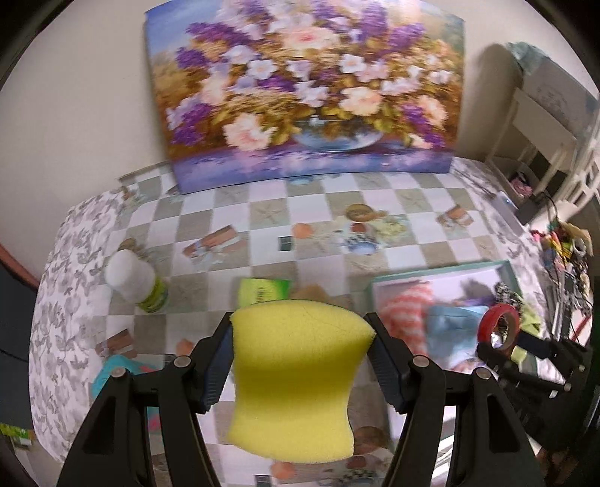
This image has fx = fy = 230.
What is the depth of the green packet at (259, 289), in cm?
29.4
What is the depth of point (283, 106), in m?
0.320
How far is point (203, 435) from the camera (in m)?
0.207
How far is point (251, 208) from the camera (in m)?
0.380
